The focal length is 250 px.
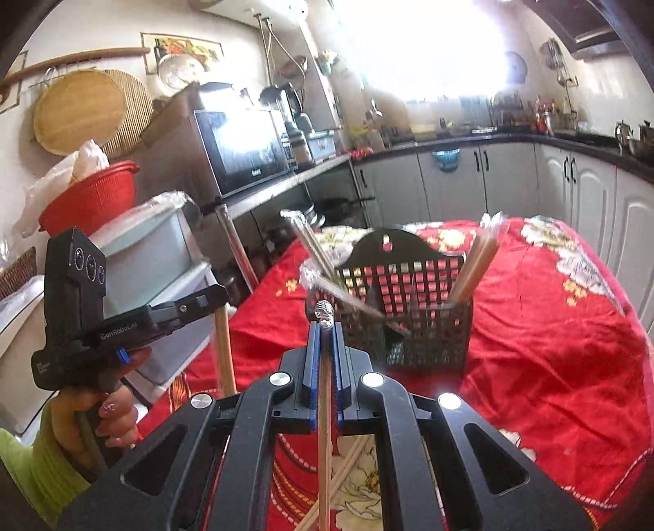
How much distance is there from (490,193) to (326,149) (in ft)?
3.526

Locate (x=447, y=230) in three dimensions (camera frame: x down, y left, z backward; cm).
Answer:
(-9.0, -29.0, -54.1)

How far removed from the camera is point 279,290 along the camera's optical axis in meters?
0.572

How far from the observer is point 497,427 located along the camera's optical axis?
16.8 cm

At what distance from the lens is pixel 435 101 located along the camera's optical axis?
1572mm

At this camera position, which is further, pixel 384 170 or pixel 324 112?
pixel 324 112

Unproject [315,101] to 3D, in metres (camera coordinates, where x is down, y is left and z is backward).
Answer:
(-1.271, 0.070, -1.602)

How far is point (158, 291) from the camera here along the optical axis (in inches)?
18.06

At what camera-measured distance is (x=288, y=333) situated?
16.48 inches

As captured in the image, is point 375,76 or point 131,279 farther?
point 375,76

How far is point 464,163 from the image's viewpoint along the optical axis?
50.51 inches

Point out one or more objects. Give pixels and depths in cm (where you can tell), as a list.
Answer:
- microwave (241, 151): 66.9 cm
- black perforated utensil basket (404, 314): 23.5 cm
- red floral tablecloth (552, 347)
- table (525, 300): 28.7 cm
- white bin (155, 261): 44.3 cm

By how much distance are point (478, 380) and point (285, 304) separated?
1.270 feet

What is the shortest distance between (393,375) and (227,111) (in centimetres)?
78.1

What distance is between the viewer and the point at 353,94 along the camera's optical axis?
1.741 meters

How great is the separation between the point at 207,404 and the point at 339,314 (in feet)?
0.686

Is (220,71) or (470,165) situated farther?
(470,165)

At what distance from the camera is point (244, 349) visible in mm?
410
